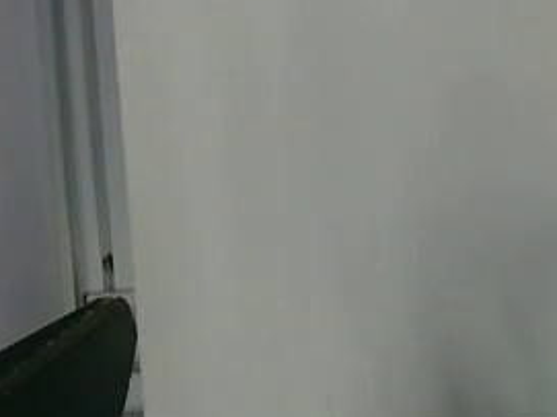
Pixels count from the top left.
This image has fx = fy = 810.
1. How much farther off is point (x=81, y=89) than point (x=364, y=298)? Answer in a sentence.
It's 8.7 cm deeper.
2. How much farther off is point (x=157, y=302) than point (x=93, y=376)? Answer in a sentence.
It's 32.1 cm deeper.
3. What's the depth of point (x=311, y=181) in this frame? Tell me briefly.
About 42.8 cm from the camera.
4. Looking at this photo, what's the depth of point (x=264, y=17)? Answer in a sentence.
I'd say 44.0 cm.
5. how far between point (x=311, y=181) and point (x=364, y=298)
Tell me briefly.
~6.8 cm
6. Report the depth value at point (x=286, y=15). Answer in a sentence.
The depth is 43.5 cm.
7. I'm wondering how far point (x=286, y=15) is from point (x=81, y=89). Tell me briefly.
Best guess: 14.5 cm.
